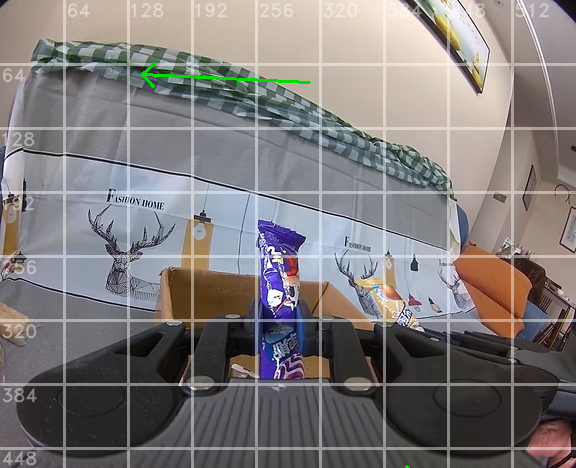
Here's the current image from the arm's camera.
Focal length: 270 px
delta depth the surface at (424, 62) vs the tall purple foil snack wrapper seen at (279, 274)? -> 747 mm
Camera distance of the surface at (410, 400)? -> 50 mm
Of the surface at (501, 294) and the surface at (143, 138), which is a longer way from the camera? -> the surface at (501, 294)
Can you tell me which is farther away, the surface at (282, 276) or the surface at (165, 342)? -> the surface at (282, 276)
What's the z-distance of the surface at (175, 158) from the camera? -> 524 mm
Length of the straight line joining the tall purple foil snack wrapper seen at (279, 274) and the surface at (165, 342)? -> 81 mm
